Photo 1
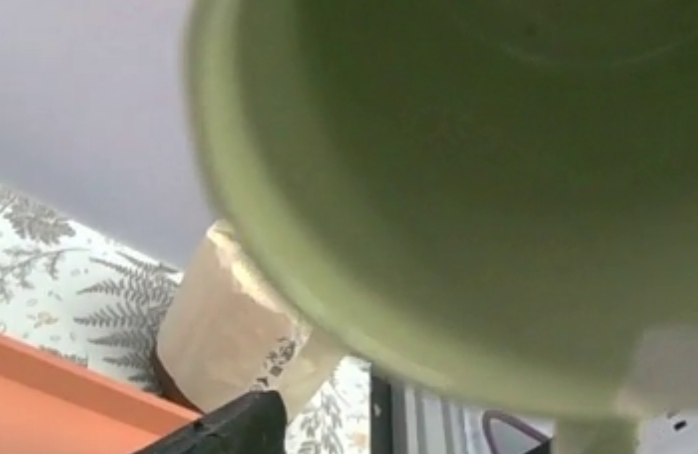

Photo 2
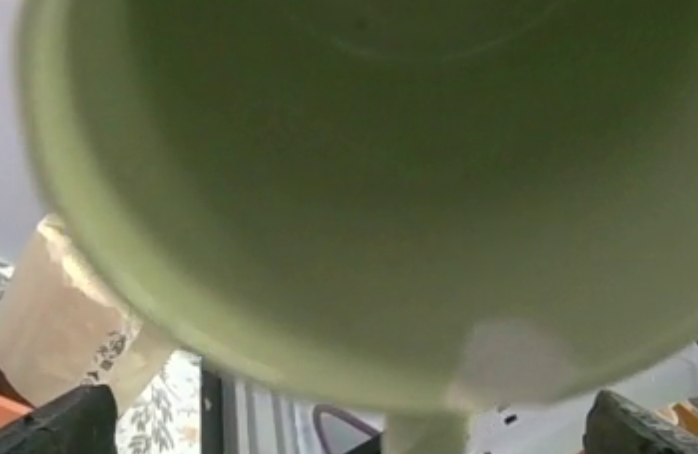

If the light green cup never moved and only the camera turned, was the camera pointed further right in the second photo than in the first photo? yes
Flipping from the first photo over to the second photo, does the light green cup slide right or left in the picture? left
